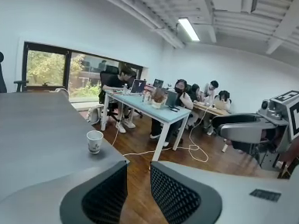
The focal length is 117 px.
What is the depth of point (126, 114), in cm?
216.7
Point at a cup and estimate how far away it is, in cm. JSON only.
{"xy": [95, 142], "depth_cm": 47.0}
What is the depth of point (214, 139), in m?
2.714
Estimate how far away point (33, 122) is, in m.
0.558
